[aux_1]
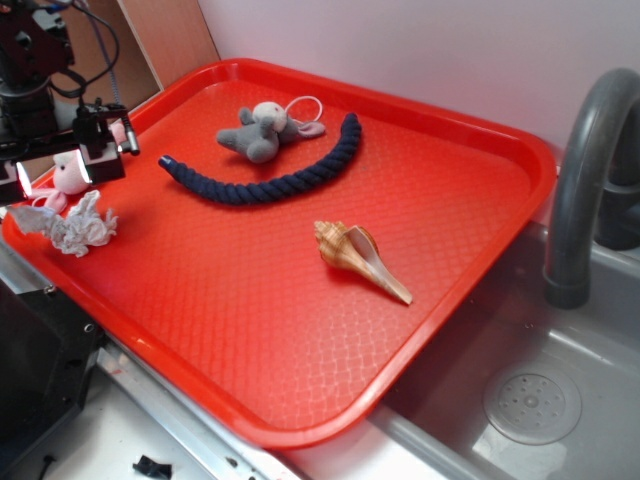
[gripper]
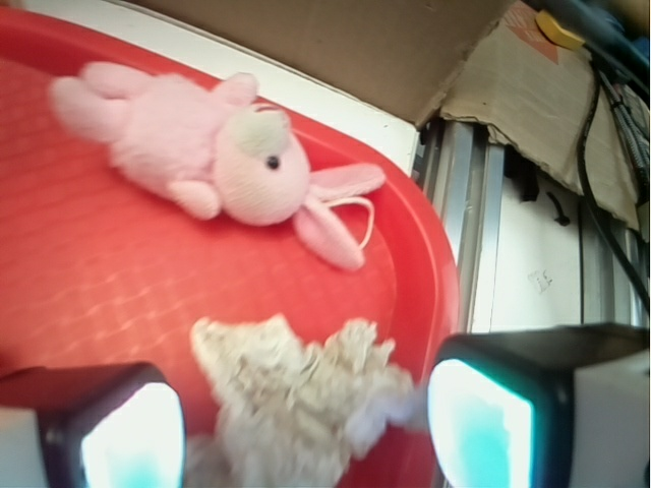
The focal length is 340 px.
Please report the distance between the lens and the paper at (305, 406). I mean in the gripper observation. 93 millimeters
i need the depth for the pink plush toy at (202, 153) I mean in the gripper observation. 105 millimeters
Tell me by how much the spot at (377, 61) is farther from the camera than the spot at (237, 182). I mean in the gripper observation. 52 millimeters
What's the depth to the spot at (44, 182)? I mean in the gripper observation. 114 millimeters
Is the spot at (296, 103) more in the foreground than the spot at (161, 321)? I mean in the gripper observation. no
